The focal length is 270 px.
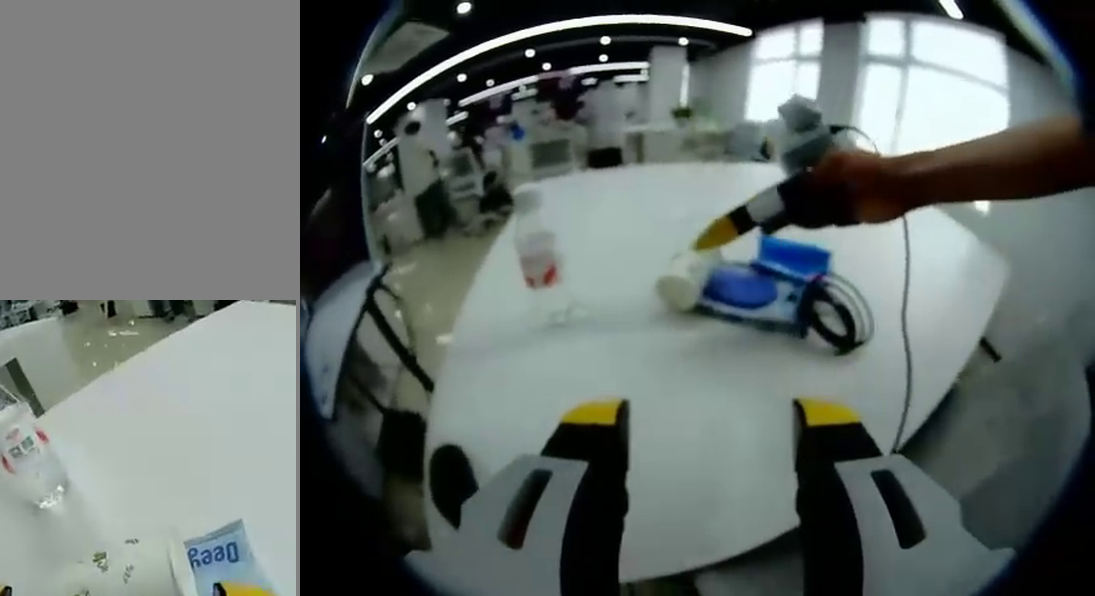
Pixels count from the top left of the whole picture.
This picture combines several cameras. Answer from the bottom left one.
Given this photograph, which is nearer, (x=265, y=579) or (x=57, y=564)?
(x=265, y=579)

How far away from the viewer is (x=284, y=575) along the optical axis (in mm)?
177

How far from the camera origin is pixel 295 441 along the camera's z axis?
28.1 centimetres

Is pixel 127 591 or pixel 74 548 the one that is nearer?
pixel 127 591

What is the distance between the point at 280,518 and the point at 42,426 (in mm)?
394

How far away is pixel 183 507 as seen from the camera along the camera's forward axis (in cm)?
25.4

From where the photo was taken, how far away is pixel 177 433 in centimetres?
34.2

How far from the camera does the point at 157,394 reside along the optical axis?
43.1cm

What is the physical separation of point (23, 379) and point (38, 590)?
69.13 inches

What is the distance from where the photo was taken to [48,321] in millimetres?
1691

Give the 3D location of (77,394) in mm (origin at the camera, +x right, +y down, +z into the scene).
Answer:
(-133, -105, 510)

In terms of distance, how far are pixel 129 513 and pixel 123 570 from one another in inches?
4.91

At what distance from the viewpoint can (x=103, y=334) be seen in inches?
149.19

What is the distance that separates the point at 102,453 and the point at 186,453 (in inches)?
4.28

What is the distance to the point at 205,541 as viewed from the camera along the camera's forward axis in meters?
0.192

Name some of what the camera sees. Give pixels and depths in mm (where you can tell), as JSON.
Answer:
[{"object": "paper cup", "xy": [129, 587], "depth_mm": 131}, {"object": "water bottle", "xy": [21, 451]}]

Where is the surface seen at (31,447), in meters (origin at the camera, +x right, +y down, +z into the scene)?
(-0.110, -0.002, 0.247)

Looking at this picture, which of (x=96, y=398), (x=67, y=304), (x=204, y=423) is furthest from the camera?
(x=67, y=304)
